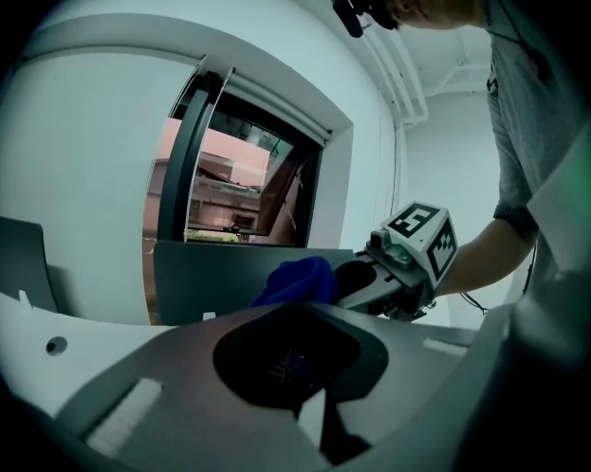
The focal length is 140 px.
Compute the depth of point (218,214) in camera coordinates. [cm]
Around 88.7 cm.

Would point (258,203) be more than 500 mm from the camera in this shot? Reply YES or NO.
YES.

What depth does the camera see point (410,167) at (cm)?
Around 143.0 cm.

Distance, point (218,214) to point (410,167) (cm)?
Around 217.0 cm.

